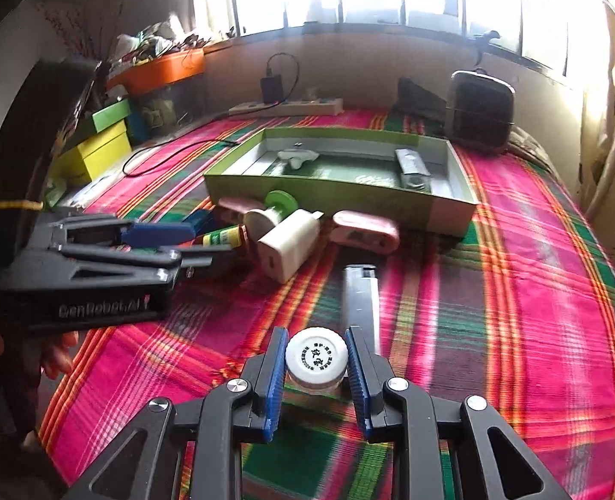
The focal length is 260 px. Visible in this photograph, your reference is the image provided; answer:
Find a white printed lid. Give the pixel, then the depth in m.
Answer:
[316, 355], 0.102 m

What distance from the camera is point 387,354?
13.0 cm

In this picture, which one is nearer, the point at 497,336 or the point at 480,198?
the point at 497,336

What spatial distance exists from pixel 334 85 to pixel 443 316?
58.7 centimetres

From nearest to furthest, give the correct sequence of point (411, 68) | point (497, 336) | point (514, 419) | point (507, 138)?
1. point (514, 419)
2. point (497, 336)
3. point (507, 138)
4. point (411, 68)

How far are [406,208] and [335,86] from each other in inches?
19.57

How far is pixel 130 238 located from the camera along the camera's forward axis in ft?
0.481

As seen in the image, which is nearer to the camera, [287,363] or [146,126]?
[287,363]

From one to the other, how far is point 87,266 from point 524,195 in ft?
1.350

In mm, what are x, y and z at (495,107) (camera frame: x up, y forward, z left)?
(231, 288, -289)

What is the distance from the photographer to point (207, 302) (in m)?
0.167

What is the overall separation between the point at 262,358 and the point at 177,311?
0.331 feet

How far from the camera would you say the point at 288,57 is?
0.519 m

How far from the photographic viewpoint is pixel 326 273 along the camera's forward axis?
0.178 m

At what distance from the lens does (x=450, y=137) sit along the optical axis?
1.202 feet

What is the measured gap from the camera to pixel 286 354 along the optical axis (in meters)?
0.104

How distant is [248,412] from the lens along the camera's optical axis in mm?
67

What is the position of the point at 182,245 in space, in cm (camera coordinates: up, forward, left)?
(0.5, 18.3, 9.4)
